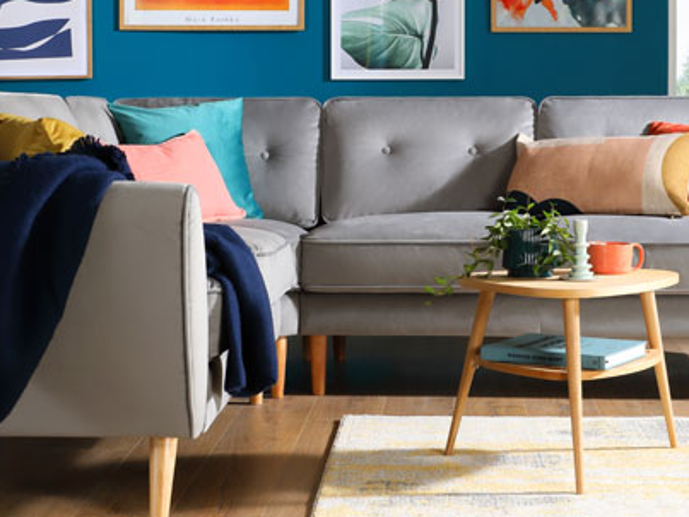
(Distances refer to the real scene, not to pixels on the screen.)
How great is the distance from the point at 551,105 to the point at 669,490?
1853 millimetres

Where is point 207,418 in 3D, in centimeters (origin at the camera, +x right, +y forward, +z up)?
(-27, 220, -32)

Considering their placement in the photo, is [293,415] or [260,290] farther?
[293,415]

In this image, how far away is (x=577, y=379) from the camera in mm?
2228

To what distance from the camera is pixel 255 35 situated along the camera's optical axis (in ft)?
14.6

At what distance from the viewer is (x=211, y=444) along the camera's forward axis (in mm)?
2719

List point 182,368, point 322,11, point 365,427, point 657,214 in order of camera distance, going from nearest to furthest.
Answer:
point 182,368
point 365,427
point 657,214
point 322,11

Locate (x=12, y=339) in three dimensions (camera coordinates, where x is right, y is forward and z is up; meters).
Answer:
(-0.60, 2.02, -0.15)

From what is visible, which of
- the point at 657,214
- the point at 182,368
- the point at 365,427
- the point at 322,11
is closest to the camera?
the point at 182,368

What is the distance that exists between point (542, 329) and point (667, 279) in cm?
77

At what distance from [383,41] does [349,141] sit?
32.7 inches

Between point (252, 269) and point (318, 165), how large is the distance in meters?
1.44

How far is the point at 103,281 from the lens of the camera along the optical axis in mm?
2053

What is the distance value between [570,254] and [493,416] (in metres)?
0.68

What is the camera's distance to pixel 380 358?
12.8 ft

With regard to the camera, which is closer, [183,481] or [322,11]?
[183,481]

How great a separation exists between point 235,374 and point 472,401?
1.03m

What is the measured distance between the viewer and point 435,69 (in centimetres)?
443

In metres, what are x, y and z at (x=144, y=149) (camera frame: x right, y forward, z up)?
(-0.59, 3.26, 0.32)

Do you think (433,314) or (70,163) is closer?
(70,163)

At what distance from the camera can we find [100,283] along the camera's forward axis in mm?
2053

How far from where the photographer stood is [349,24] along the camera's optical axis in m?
4.43

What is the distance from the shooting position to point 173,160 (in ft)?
10.8
